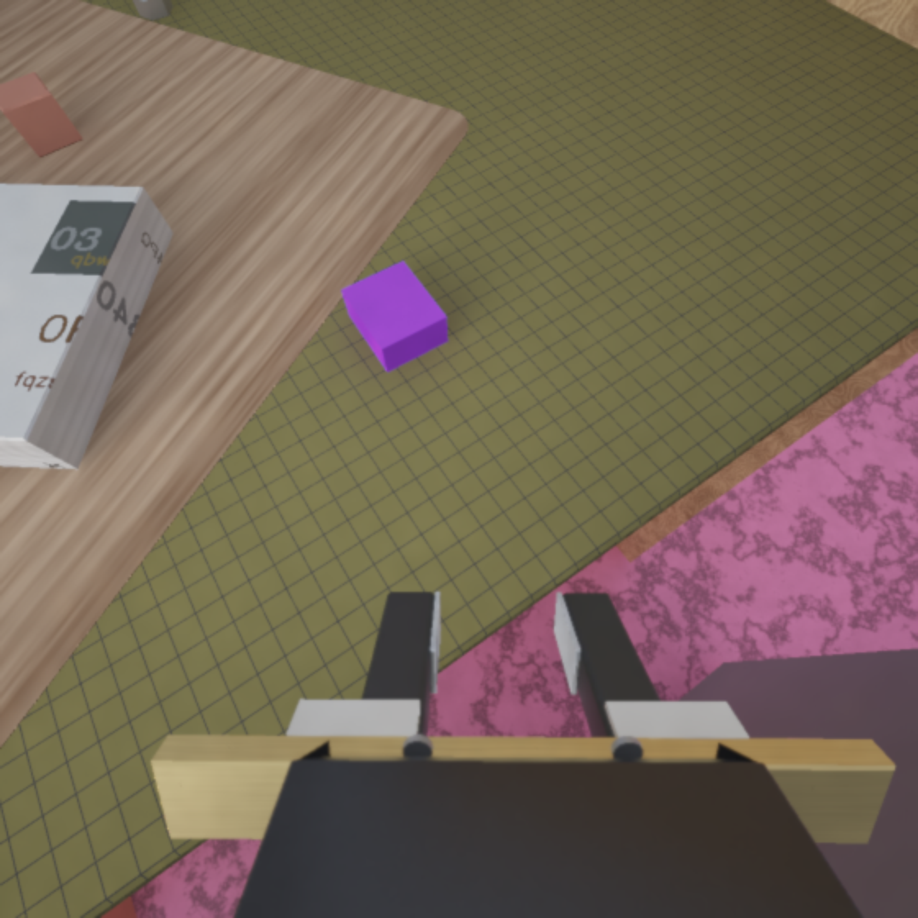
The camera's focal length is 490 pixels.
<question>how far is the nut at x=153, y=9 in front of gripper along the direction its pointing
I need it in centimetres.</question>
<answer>28.1 cm</answer>
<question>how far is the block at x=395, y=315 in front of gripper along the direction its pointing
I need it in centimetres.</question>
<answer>9.4 cm</answer>
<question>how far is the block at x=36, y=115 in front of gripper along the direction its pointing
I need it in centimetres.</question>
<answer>18.2 cm</answer>
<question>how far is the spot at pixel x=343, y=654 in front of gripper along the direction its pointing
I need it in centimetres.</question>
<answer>1.9 cm</answer>
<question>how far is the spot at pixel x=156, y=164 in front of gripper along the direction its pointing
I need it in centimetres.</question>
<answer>18.6 cm</answer>
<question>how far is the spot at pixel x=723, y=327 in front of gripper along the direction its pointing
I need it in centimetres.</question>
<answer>10.8 cm</answer>
